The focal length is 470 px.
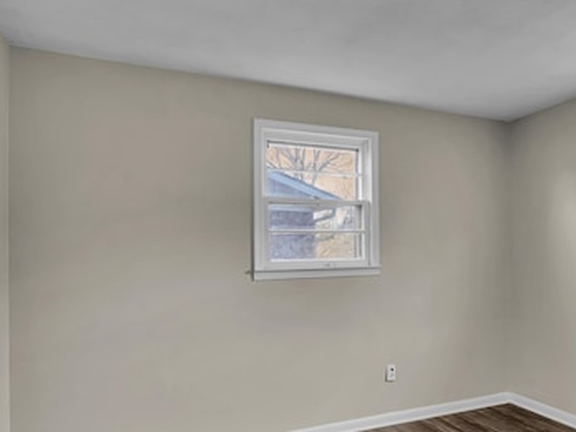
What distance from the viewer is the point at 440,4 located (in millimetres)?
2216

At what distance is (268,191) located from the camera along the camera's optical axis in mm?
3390

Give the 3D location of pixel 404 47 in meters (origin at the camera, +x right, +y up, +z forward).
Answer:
(0.67, 0.95, 2.69)

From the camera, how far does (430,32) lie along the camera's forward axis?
2496mm

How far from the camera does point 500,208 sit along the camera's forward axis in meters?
3.94

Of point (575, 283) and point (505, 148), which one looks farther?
point (505, 148)

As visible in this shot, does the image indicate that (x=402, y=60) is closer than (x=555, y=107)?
Yes

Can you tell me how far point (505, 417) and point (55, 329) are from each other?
10.5ft

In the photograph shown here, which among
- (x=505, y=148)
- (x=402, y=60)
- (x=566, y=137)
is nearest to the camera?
(x=402, y=60)

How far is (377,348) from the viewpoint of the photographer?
11.5 feet

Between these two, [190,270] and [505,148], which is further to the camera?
[505,148]

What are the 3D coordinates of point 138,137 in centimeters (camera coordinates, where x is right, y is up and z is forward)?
(-87, 46, 314)

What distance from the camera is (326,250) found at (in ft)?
11.5

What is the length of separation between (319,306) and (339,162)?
1.09m

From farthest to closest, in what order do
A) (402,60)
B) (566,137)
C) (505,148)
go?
(505,148), (566,137), (402,60)

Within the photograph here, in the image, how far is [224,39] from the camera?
8.98 ft

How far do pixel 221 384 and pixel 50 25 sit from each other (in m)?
2.21

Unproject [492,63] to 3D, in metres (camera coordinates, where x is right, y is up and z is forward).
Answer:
(1.26, 0.93, 2.82)

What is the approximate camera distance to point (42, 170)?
2986 millimetres

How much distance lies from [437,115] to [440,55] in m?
1.11

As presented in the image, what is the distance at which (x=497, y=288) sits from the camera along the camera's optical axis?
3866mm

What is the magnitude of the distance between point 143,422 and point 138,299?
75cm

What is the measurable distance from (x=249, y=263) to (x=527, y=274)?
2327 mm
